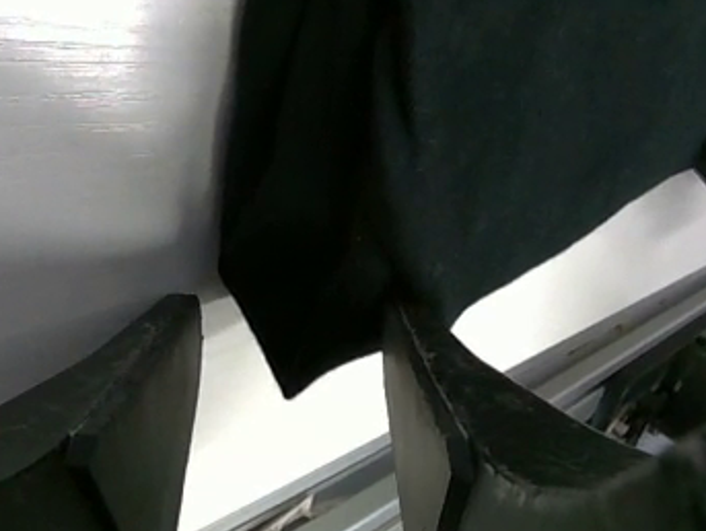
* **the spot at (410,128) observed depth:** 12.5 cm
* **the spot at (702,79) observed depth:** 21.8 cm
* **the spot at (309,71) distance to camera:** 12.2 cm
* **viewer distance to the spot at (21,140):** 10.6 cm
* **the spot at (649,58) vs the spot at (264,105) farther:** the spot at (649,58)
